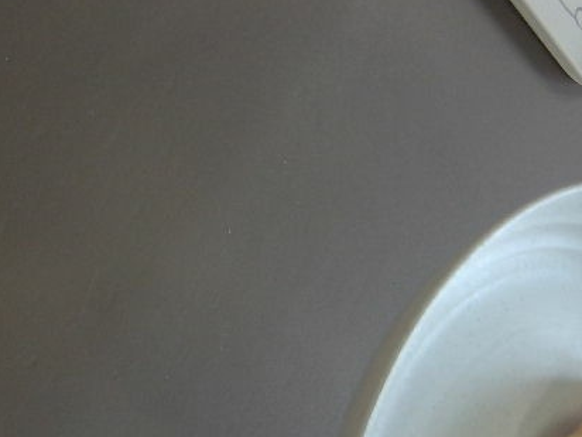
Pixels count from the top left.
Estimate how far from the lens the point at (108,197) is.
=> Approximately 27.0 cm.
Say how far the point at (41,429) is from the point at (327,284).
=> Approximately 14.2 cm.
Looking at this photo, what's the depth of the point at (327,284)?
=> Approximately 31.8 cm.
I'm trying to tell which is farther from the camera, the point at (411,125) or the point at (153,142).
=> The point at (411,125).
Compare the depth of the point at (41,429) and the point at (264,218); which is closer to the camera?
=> The point at (41,429).
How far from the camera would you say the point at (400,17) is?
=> Approximately 34.4 cm.
